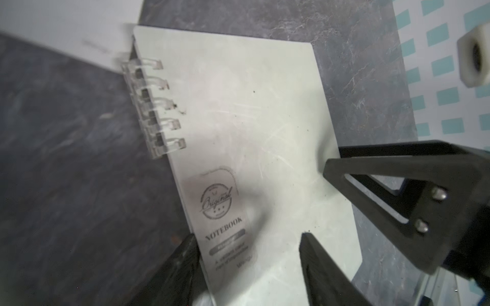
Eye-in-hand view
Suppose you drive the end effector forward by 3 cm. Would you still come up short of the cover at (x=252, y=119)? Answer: yes
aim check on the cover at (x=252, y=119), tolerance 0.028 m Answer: no
